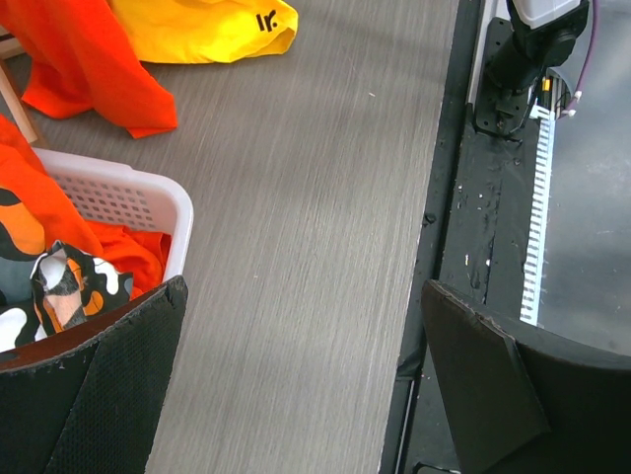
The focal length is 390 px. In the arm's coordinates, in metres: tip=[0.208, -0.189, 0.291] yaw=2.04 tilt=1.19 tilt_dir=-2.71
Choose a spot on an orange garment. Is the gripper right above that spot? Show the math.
Orange garment: at (86, 66)
Spot straight below the gripper: (286, 335)
Error right in the image ≈ -0.173 m
Error up in the image ≈ 0.202 m
Image right, in the arm's axes = (cos(yaw), sin(yaw)) = (cos(2.04), sin(2.04)) = (-0.452, 0.892)
Image up, in the arm's axes = (-sin(yaw), cos(yaw)) = (-0.892, -0.452)
Move = error right · image right + error up · image up = -0.173 · (-0.452, 0.892) + 0.202 · (-0.892, -0.452) = (-0.102, -0.246) m
Goal = tip + move = (0.208, -0.189) + (-0.102, -0.246) = (0.106, -0.435) m
Length of the move = √((-0.102)² + (-0.246)²) = 0.266 m
Lined up (within 0.02 m)? 0.266 ≥ 0.02, so no
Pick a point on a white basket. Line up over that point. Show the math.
White basket: at (110, 193)
Spot straight below the gripper: (286, 335)
Error right in the image ≈ -0.164 m
Error up in the image ≈ 0.118 m
Image right, in the arm's axes = (cos(yaw), sin(yaw)) = (cos(2.04), sin(2.04)) = (-0.452, 0.892)
Image up, in the arm's axes = (-sin(yaw), cos(yaw)) = (-0.892, -0.452)
Move = error right · image right + error up · image up = -0.164 · (-0.452, 0.892) + 0.118 · (-0.892, -0.452) = (-0.031, -0.200) m
Goal = tip + move = (0.208, -0.189) + (-0.031, -0.200) = (0.177, -0.389) m
Length of the move = √((-0.031)² + (-0.200)²) = 0.202 m
Lined up to begin with (within 0.02 m)? 0.202 ≥ 0.02, so no
